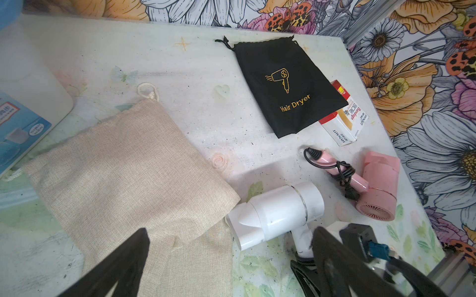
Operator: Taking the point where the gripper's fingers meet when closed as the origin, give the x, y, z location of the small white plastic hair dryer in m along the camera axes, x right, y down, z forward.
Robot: (0.077, 0.056, 0.188)
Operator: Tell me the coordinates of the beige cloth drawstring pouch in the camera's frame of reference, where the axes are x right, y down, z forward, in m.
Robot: (-0.179, 0.036, 0.274)
